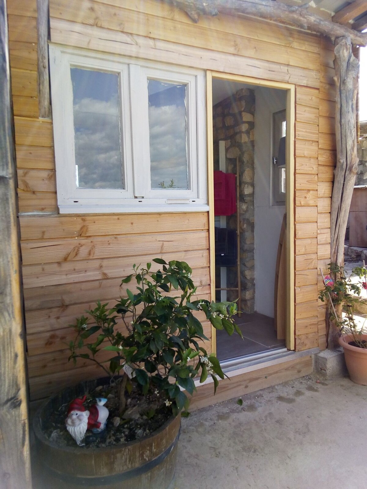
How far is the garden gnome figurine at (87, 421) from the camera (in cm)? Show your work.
Edges: (80, 398), (80, 446)
True size ≈ 23.4 cm
Apparent size = 446 − 398 = 48 px
Focal length ≈ 350 px
Distance from the camera = focal length × true size ÷ apparent size = 350 × 23.4 ÷ 48 = 170.6 cm
